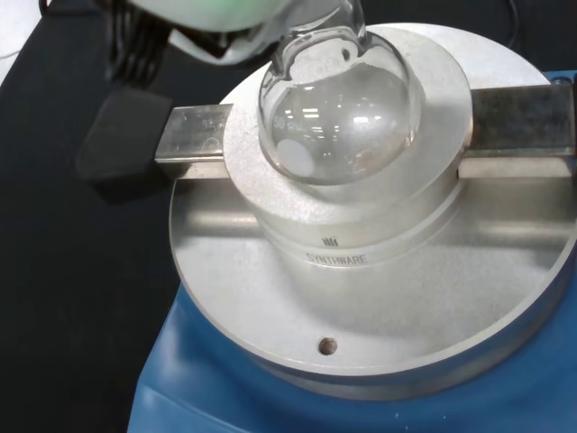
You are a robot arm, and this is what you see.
From where this photo was taken, how far away is the round metal block at x=361, y=271 (meters)? Round it. -> Roughly 0.18 m.
Which object has the greater depth, the surface at x=143, y=172 or the surface at x=401, y=226? -> The surface at x=143, y=172.
At what distance from the camera does the surface at x=321, y=103 appear (meters)? Round it. -> Roughly 0.16 m.
Which is at a greater distance from the camera, the surface at x=143, y=388 or the surface at x=402, y=34? -> The surface at x=143, y=388.
